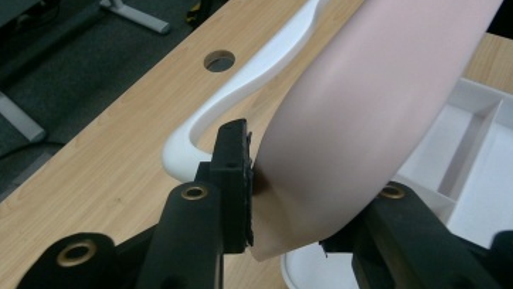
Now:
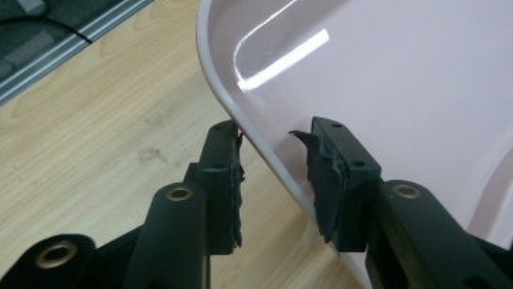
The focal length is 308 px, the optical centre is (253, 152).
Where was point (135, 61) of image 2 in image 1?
[100, 145]
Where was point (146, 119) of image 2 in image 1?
[110, 180]
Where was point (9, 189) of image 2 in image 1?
[17, 247]
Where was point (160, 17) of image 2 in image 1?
[115, 114]
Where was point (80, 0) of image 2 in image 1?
[72, 121]
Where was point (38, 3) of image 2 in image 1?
[39, 131]
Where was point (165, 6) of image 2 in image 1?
[117, 106]
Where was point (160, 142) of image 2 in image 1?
[120, 192]
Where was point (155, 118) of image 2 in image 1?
[116, 178]
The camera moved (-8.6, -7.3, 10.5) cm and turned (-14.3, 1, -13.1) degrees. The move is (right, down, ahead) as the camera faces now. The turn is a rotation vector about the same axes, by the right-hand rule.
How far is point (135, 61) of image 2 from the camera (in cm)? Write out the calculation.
Same point in image 1: (100, 145)
Lens distortion: small
With the camera's turn undone = (100, 145) rotated by (14.3, -1, 13.1) degrees = (100, 28)
Parallax in x = 100 - 135 = -35 px
Pixels from centre = 100 - 253 = -153 px
Depth = (focal length * move right - pixels from centre * move ahead) / parallax = (308 * (-8.6) - (-153) * 10.5) / (-35) = (-2648.8 - (-1606.5)) / (-35) = -1042.3 / (-35) = 29.8 cm
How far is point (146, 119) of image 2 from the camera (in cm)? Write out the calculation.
Same point in image 1: (110, 180)
Lens distortion: small
With the camera's turn undone = (110, 180) rotated by (14.3, -1, 13.1) degrees = (106, 68)
Parallax in y = 68 - 119 = -51 px
Pixels from centre = 68 - 152 = -84 px
Depth = (focal length * move down - pixels from centre * move ahead) / parallax = (308 * (-7.3) - (-84) * 10.5) / (-51) = (-2248.4 - (-882)) / (-51) = -1366.4 / (-51) = 26.8 cm
